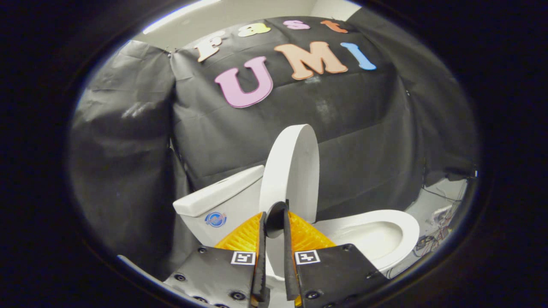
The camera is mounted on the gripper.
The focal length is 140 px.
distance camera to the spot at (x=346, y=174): 61.2 centimeters
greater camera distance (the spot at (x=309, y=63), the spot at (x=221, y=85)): the spot at (x=221, y=85)
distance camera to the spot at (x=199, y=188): 67.5 centimeters
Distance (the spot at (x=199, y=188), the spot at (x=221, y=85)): 65.7 centimeters
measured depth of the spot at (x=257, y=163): 65.1 centimeters
